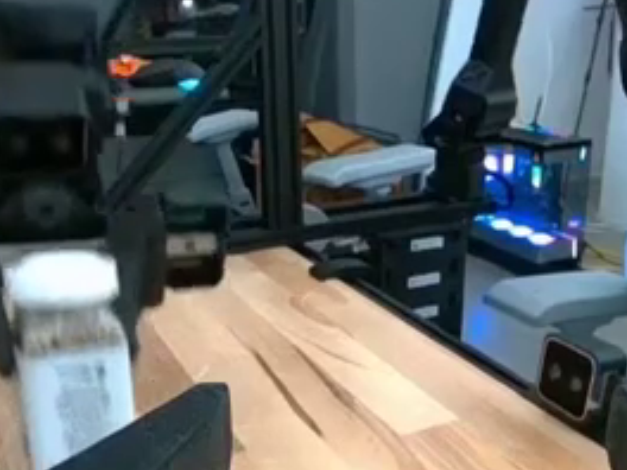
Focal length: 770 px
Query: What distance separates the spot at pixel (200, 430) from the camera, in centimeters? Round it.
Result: Estimated at 9 centimeters.
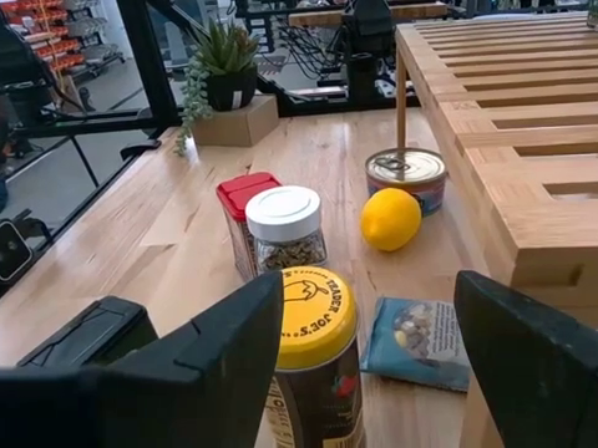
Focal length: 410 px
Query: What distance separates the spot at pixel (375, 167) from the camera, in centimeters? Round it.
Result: Estimated at 42 centimeters.
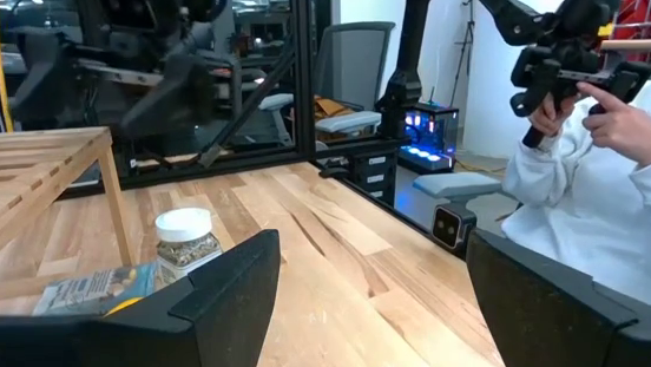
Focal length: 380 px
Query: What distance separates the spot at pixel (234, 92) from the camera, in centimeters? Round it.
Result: Estimated at 32 centimeters.
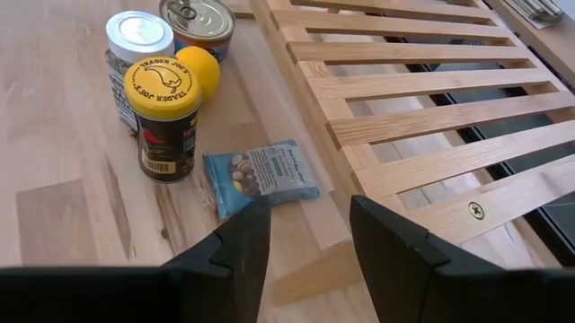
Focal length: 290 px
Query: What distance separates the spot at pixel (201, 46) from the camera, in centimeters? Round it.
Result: Estimated at 33 centimeters.
